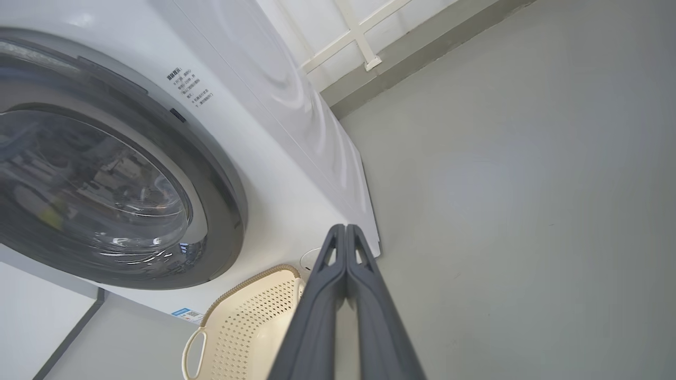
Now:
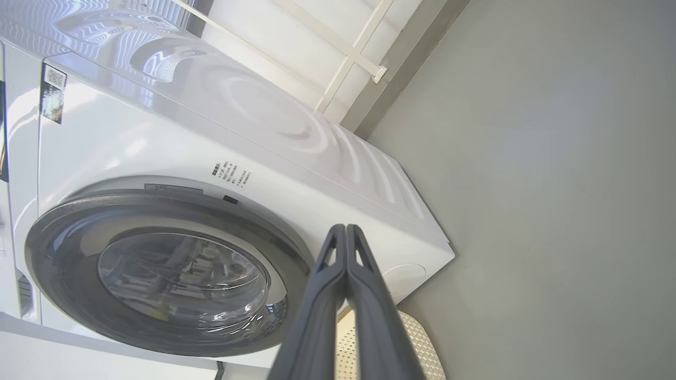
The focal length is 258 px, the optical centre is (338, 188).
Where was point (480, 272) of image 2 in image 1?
[396, 274]
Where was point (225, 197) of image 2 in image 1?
[172, 110]
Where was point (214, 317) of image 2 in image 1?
[113, 240]
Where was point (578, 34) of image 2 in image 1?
[551, 102]
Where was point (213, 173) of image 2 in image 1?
[169, 77]
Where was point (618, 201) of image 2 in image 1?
[528, 250]
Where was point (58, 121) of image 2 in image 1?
out of view
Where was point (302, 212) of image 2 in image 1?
[254, 160]
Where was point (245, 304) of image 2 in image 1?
[155, 236]
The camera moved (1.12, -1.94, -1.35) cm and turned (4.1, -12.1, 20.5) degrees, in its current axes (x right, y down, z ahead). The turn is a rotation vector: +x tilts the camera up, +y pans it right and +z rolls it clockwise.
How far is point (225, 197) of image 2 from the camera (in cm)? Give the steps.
In image 1: (172, 110)
Lens distortion: small
Corrected for the turn = (172, 110) rotated by (-4.1, 12.1, -20.5) degrees = (230, 183)
Parallax in y = 183 - 197 = -14 px
Pixels from centre = 183 - 188 = -5 px
Depth = (focal length * move down - pixels from centre * move ahead) / parallax = (258 * (-1.94) - (-5) * (-1.35)) / (-14) = (-500.52 - 6.75) / (-14) = -507.27 / (-14) = 36.2 cm
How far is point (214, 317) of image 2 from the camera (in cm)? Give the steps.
In image 1: (113, 240)
Lens distortion: too large to triangulate
Estimated depth: about 53.4 cm
